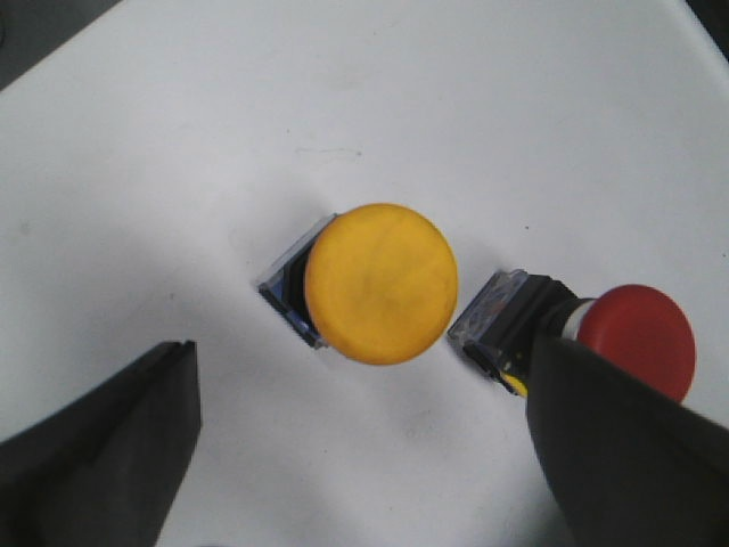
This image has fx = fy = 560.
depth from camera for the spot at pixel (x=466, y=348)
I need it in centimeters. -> Its depth is about 20.8 cm.
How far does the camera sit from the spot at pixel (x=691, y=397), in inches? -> It's about 10.1 in away.
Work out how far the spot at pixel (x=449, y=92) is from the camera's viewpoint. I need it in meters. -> It's roughly 0.224 m from the lens.
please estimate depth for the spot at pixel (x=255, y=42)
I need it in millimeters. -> Roughly 200 mm.
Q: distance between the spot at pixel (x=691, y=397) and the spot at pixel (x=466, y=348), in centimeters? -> It's about 12.5 cm.
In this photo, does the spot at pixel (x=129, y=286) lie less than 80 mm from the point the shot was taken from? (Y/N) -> N
